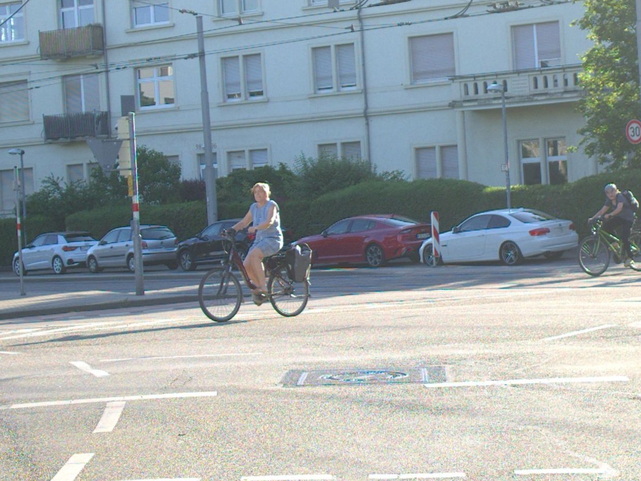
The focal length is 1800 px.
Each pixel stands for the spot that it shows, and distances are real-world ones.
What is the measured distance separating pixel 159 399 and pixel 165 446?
7.49ft

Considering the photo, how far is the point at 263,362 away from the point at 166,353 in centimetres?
182

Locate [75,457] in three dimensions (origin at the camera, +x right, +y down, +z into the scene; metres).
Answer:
(-1.44, 1.27, 10.60)

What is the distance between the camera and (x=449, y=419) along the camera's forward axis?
11700 mm

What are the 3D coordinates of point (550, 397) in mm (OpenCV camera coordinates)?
(1595, 1085, 12456)

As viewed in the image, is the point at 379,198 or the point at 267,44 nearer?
the point at 379,198

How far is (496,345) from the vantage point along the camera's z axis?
16.5 m

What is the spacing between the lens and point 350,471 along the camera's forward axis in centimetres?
985

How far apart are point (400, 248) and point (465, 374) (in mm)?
34224

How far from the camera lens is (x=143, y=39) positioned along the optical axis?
254 ft

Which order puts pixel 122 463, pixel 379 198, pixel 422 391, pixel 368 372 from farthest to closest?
pixel 379 198
pixel 368 372
pixel 422 391
pixel 122 463

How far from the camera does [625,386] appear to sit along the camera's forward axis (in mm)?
13108

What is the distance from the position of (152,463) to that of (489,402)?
3007 mm

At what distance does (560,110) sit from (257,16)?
14118 millimetres

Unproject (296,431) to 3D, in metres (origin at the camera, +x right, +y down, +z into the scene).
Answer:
(-0.15, 1.18, 11.24)

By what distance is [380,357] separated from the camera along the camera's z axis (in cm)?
1591

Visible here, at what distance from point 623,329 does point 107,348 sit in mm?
5140

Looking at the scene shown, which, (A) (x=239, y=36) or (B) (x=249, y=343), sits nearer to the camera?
(B) (x=249, y=343)

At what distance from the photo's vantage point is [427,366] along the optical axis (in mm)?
14964

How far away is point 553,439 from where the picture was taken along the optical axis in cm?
1083

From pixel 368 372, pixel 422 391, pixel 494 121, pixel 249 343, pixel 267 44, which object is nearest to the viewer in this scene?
pixel 422 391

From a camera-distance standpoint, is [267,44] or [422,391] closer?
[422,391]

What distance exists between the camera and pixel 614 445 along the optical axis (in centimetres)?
1042
